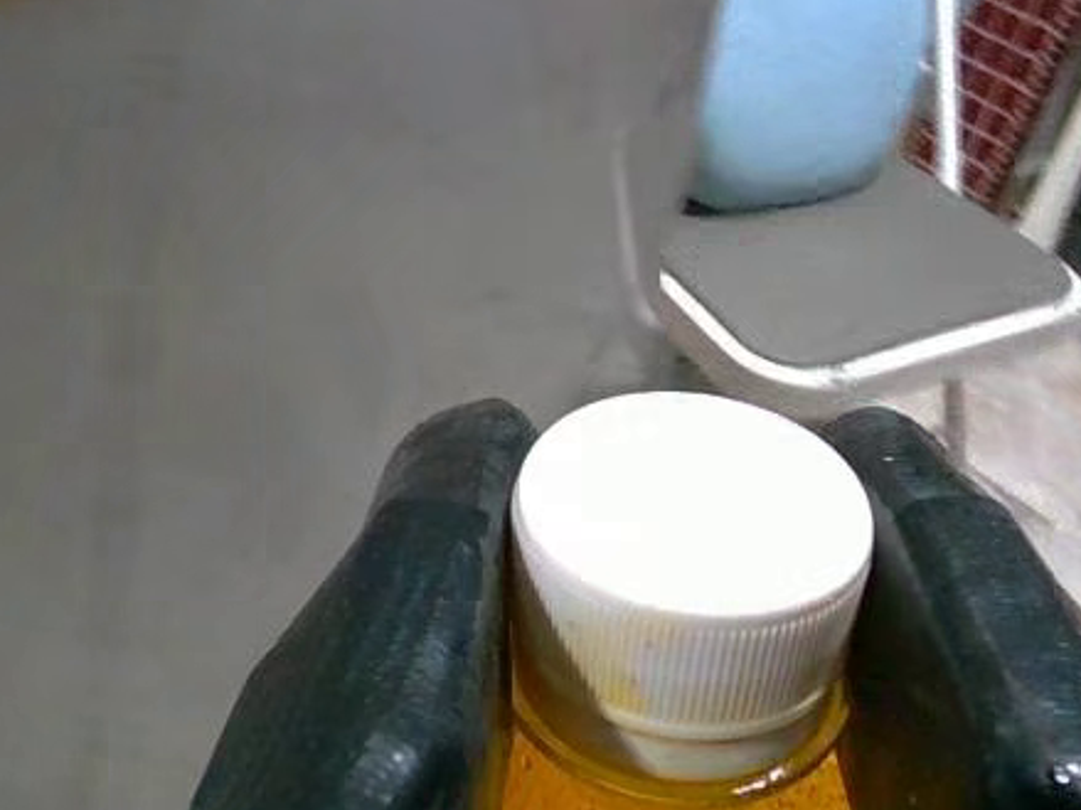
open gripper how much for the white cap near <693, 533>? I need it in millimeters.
Probably around 25 millimeters.
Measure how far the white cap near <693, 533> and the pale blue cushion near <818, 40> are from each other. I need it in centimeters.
It's about 88.8 centimeters.
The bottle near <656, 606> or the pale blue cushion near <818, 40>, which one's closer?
Looks like the bottle.
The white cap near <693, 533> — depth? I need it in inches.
Looks like 2.9 inches.
